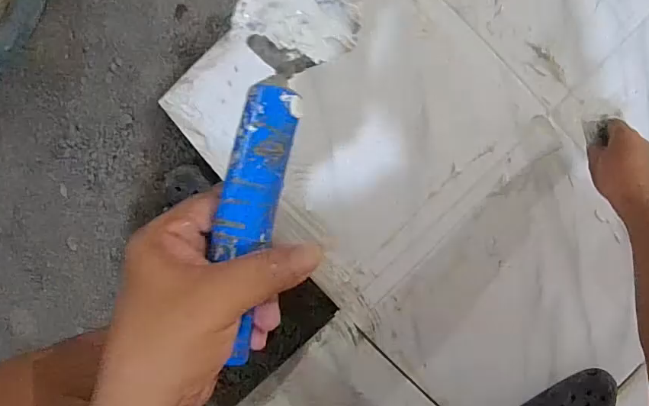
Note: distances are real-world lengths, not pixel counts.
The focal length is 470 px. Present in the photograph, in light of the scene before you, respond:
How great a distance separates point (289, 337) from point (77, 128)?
48.1 centimetres

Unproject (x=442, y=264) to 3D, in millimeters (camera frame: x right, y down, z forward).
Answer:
(158, 83, 618)

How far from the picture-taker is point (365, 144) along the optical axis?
627 millimetres

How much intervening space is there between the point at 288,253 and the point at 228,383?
52.5 cm

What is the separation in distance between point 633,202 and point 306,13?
367mm

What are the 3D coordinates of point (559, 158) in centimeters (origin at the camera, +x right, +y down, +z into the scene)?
(32.3, -6.2, 59.5)

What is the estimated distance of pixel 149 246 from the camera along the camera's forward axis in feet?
0.726

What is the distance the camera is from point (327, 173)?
2.075 ft

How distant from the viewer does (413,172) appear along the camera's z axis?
622 mm

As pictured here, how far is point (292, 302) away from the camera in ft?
2.133

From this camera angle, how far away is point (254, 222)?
0.785 ft

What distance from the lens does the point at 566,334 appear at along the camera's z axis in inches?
23.70

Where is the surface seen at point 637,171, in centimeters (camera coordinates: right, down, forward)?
(33.0, -3.4, 42.1)

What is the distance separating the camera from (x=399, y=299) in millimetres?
624

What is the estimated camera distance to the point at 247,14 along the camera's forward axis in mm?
295
